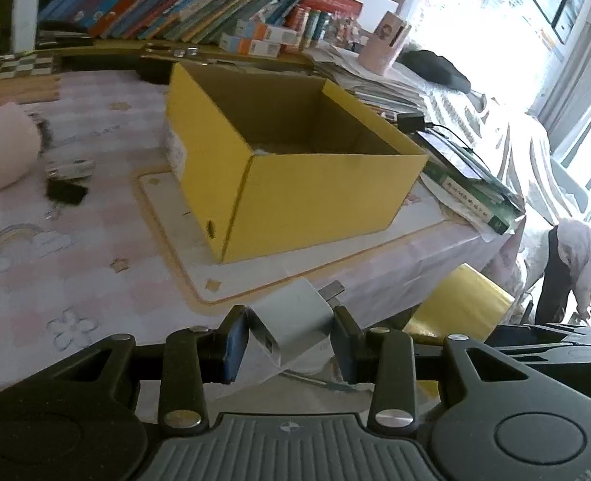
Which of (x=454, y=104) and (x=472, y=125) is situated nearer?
(x=454, y=104)

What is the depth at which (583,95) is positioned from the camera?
8.235ft

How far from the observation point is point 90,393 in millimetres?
62

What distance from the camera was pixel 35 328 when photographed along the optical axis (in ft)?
0.69

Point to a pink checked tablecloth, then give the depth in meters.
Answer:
(12, 270), 0.231 meters

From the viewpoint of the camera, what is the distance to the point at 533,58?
6.656 feet

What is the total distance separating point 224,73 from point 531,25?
2488 millimetres

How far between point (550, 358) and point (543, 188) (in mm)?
2686

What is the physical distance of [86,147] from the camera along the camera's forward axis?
0.38m

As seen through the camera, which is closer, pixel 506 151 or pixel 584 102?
pixel 506 151

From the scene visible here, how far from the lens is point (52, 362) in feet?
0.65

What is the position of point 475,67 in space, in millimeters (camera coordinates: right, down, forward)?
(1031, -973, 1692)

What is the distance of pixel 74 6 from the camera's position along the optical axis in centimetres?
49.9

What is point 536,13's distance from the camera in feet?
5.42

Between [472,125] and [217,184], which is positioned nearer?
[217,184]

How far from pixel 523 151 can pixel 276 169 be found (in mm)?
2535

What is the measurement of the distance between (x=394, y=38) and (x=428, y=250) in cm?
57.3

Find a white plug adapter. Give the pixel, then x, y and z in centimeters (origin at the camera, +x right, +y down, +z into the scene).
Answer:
[294, 318], at (0.0, 2.9, 13.1)

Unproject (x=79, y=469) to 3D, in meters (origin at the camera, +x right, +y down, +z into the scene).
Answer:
(-0.035, 0.038, 0.042)
